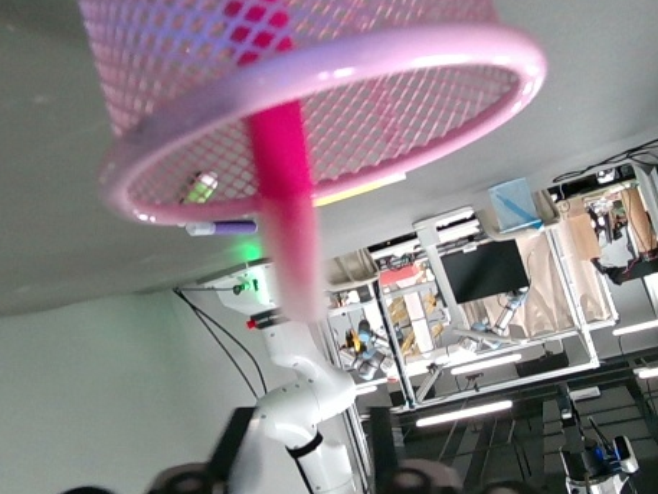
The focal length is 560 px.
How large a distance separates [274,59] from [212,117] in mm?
12

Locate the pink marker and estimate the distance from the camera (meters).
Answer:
(281, 160), 0.135 meters

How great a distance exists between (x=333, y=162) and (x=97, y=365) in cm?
100.0

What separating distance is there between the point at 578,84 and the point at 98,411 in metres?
0.919

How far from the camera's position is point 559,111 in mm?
604

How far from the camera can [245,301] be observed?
1.298m

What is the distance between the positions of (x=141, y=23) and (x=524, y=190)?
1174 mm

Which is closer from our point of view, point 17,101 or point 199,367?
point 17,101

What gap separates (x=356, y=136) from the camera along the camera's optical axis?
0.152 meters

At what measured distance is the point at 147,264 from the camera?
83.1cm

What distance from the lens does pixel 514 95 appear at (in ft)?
0.371

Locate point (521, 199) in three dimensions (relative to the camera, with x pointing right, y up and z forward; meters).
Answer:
(0.410, 0.101, 1.171)

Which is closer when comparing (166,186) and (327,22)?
(327,22)

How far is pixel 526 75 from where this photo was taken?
0.309 ft

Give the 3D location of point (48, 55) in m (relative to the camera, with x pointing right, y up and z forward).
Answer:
(-0.110, 0.075, 0.223)

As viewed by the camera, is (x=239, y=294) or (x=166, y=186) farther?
(x=239, y=294)

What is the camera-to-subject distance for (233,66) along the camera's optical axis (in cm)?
7.8

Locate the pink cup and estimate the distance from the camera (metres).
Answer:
[475, 52], 0.079 metres

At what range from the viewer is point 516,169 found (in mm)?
995
